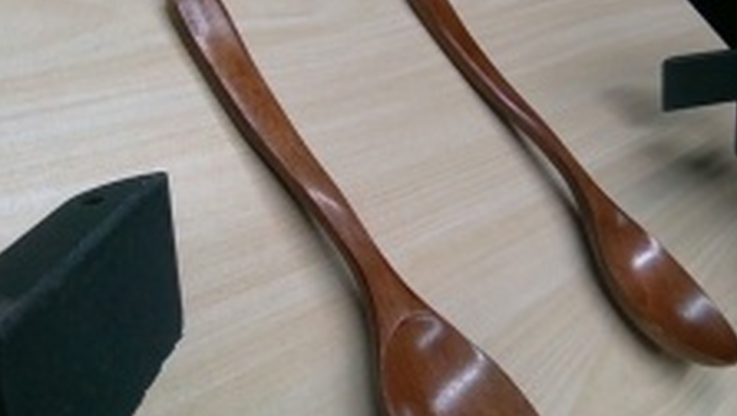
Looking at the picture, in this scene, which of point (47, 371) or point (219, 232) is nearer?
point (47, 371)

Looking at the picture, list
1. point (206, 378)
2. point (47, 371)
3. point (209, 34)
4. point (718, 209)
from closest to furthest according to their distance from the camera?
point (47, 371) → point (206, 378) → point (209, 34) → point (718, 209)

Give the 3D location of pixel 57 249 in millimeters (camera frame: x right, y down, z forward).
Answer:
(-30, 4, 72)

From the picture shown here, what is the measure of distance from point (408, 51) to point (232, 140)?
0.093 m

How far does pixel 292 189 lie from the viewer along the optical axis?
0.199 m

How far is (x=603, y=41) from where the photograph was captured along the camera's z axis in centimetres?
35.9

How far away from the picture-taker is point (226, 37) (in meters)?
0.212

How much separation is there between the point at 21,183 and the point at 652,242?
0.647 feet

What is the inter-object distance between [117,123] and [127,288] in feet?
0.373

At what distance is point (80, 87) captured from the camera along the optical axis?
18.4cm

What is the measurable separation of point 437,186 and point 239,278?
80 millimetres

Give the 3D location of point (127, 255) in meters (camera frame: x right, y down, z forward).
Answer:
(-0.026, 0.005, 0.080)

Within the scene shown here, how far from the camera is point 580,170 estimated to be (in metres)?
0.259

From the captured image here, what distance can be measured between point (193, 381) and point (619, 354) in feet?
0.459

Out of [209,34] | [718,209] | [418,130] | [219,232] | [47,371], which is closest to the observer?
[47,371]

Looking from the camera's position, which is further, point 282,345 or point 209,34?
point 209,34

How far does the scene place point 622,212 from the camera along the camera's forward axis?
254 mm

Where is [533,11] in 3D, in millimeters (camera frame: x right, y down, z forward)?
(80, -95, 337)

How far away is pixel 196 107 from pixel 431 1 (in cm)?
12.0

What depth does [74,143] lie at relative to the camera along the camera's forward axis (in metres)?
0.175

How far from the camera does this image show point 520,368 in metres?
0.207

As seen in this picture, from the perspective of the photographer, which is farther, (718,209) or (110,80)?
(718,209)

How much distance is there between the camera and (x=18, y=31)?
0.604ft
